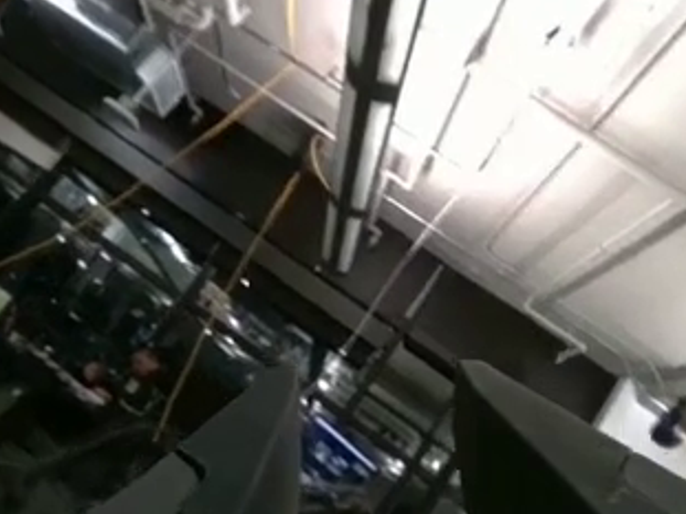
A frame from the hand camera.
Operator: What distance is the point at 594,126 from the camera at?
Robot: Around 10.7 feet.
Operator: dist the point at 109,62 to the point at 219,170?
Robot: Around 3.5 feet.
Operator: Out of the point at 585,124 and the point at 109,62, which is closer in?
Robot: The point at 585,124.
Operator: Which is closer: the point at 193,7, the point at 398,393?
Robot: The point at 193,7.
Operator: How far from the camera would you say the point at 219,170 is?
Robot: Around 17.3 feet.
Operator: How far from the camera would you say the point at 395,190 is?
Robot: Around 16.1 feet.
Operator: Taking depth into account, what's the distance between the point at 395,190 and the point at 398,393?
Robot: Around 4.6 feet.
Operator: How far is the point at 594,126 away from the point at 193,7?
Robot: Around 7.5 feet.
